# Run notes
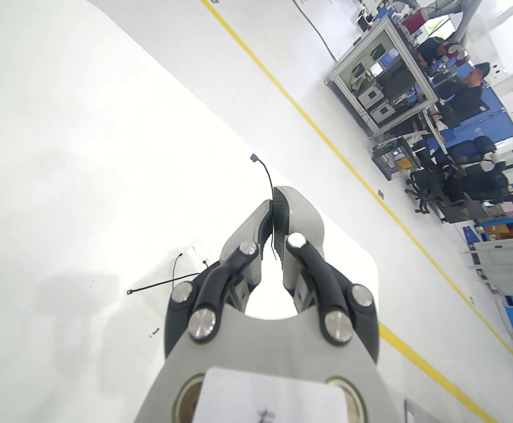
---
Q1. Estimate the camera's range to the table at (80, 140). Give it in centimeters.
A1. roughly 26.2 centimeters

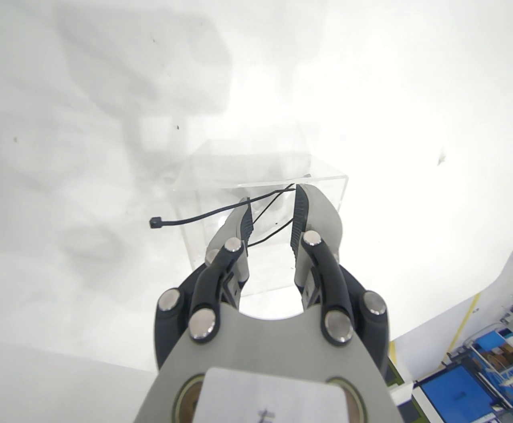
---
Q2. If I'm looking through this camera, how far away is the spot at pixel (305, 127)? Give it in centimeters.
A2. roughly 12.4 centimeters

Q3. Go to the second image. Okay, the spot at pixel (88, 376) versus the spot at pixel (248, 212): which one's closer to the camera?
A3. the spot at pixel (248, 212)

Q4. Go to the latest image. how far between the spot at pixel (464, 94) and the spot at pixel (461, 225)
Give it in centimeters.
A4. roughly 19.0 centimeters

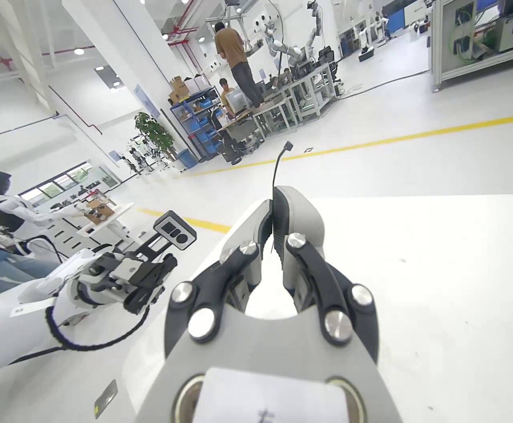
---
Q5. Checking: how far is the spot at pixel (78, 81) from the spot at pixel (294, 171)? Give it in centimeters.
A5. roughly 699.4 centimeters

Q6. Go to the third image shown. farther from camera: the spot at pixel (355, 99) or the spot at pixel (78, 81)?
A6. the spot at pixel (78, 81)

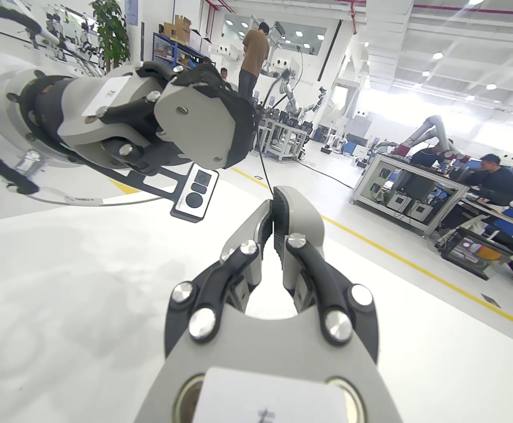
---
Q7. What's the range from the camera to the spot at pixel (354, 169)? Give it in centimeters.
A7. roughly 582.6 centimeters

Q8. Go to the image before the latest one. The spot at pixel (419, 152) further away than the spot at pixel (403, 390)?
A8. yes

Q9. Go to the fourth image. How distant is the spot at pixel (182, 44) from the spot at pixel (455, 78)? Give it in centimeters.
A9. roughly 690.9 centimeters

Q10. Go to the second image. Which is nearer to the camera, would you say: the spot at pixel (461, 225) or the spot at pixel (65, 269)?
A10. the spot at pixel (65, 269)

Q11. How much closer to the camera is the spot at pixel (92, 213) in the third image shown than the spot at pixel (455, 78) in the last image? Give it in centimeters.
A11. 258.5 centimeters

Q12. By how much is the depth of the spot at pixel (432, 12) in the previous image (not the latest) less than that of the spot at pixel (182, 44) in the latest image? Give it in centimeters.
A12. 197.3 centimeters

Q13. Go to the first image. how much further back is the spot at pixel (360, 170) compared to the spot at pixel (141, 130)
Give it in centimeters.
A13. roughly 201.4 centimeters

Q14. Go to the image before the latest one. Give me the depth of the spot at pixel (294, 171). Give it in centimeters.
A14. roughly 234.1 centimeters

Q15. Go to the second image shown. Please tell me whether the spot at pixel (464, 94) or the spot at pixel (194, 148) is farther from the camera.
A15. the spot at pixel (464, 94)

